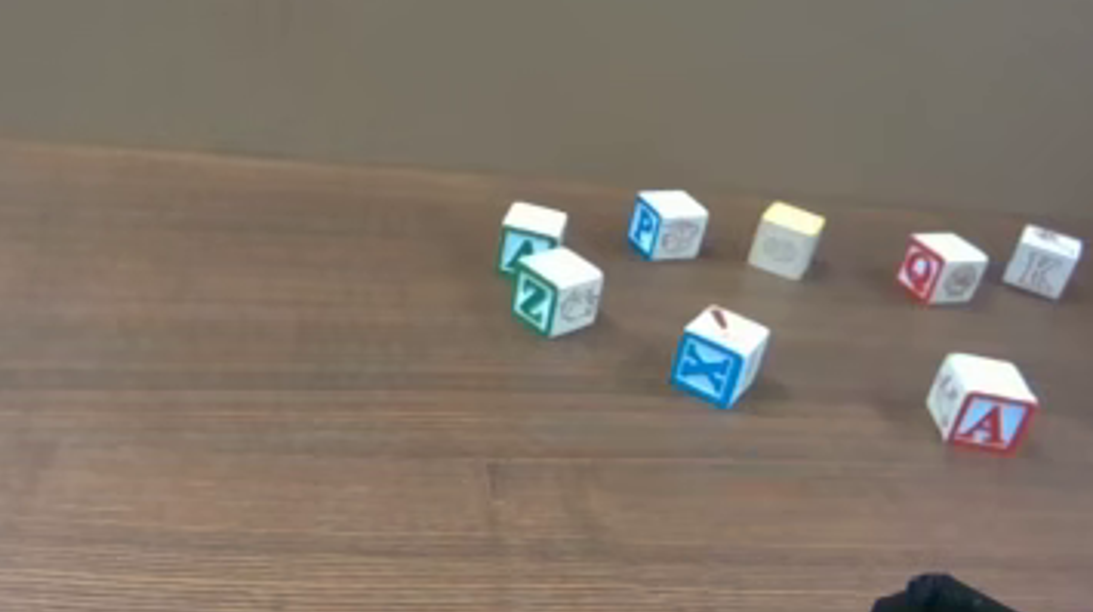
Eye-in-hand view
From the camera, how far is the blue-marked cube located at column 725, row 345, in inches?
Its depth is about 16.9 inches.
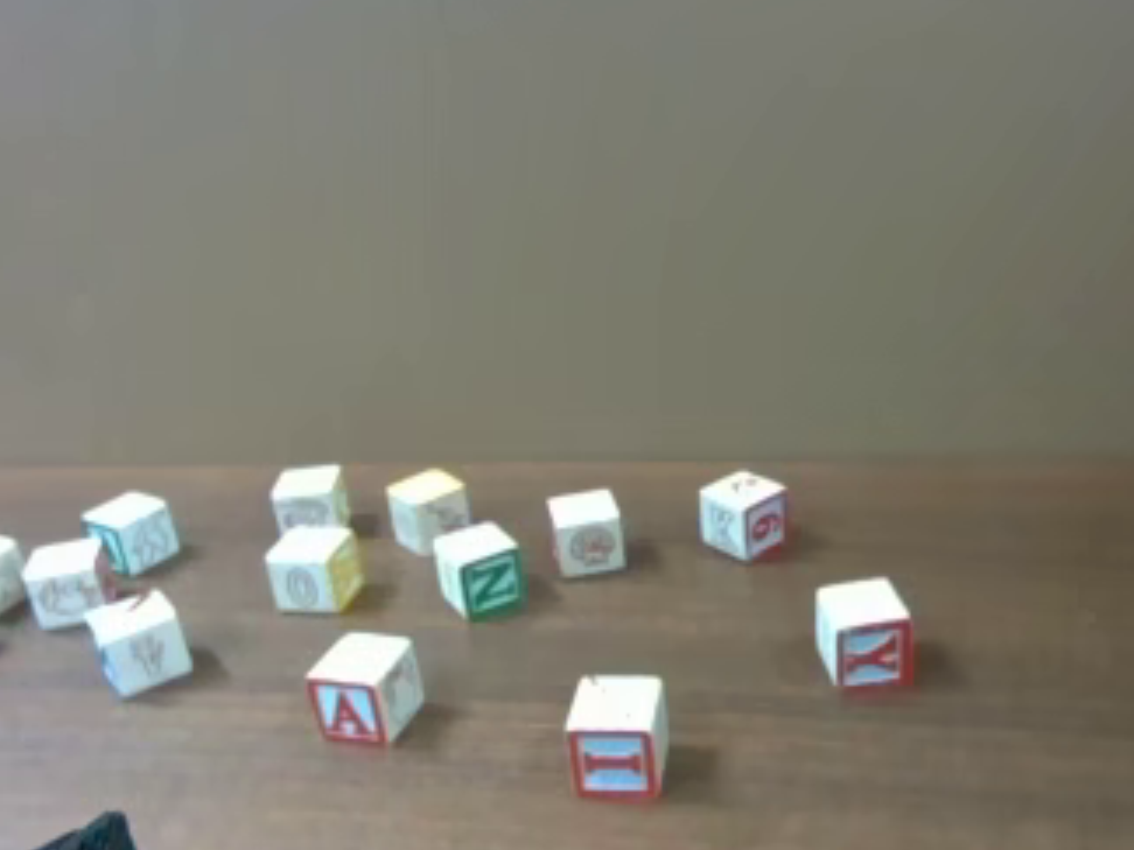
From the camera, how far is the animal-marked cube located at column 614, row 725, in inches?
Its depth is about 14.8 inches.
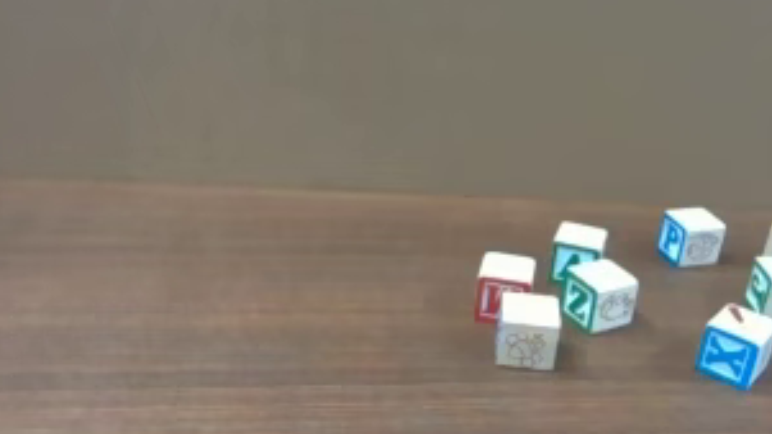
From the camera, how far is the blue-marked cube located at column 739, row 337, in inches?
Its depth is about 16.8 inches.
